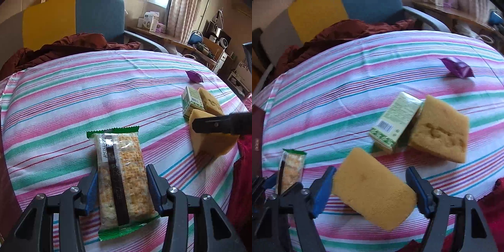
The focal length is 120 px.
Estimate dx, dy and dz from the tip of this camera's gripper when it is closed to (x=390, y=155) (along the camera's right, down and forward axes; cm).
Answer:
(2.3, -1.0, 1.9)

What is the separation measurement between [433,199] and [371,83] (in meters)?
0.19

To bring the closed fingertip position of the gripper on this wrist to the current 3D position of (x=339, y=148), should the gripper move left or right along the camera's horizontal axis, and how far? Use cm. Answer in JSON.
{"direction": "left", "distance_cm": 4.8}

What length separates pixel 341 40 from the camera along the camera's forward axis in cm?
32.3

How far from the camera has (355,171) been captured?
100 mm

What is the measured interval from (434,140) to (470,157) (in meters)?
0.07

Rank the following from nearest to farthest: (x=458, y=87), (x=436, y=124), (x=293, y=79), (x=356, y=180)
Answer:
(x=356, y=180)
(x=436, y=124)
(x=458, y=87)
(x=293, y=79)

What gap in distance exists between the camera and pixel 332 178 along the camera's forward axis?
0.10 m

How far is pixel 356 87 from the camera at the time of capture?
203mm

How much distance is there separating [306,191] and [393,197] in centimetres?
6.7

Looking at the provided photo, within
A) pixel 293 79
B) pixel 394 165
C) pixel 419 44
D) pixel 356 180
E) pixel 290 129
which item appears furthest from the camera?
pixel 293 79

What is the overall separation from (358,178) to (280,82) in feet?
1.54

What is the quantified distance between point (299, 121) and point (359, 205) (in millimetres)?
198

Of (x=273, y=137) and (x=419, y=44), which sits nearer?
(x=273, y=137)

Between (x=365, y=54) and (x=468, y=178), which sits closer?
(x=468, y=178)

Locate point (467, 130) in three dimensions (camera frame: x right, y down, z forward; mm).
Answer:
(106, 3, 112)

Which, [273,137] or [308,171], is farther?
[273,137]

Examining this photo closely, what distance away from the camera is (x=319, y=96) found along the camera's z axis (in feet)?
0.71

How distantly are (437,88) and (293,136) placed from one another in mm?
271

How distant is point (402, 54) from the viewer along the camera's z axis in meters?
0.22

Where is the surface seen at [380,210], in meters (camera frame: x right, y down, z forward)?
(0.003, 0.067, 0.078)

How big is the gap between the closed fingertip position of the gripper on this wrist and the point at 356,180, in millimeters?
33

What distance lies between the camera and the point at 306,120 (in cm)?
19.6

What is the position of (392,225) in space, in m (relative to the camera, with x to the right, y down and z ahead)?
(0.013, 0.079, 0.070)

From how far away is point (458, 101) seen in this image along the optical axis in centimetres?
16.0

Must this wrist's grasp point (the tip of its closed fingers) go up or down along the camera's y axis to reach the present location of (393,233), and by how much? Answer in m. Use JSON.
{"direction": "down", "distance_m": 0.081}

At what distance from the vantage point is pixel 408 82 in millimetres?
188
